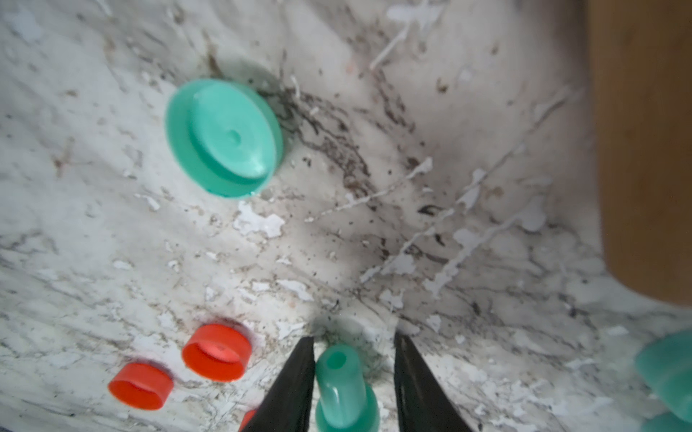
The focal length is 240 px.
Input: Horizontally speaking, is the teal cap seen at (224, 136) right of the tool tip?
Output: No
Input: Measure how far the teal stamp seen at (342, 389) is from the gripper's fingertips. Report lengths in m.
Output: 0.012
